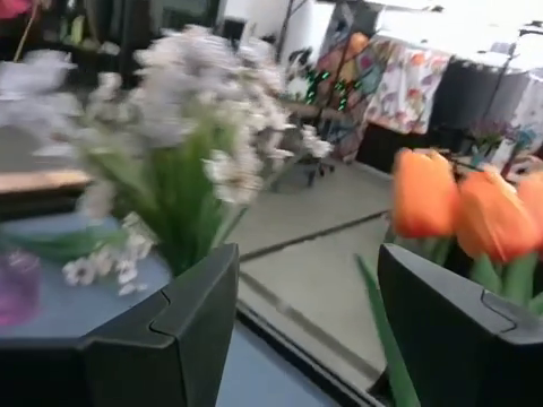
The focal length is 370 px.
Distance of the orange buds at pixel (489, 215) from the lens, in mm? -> About 160 mm.
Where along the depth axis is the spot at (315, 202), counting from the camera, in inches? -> About 136 in.
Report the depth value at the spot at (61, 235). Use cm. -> About 53 cm.
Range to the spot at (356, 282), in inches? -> About 92 in.
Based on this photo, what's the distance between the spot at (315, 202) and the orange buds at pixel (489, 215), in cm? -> About 330 cm.
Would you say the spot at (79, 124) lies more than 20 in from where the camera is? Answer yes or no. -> No.
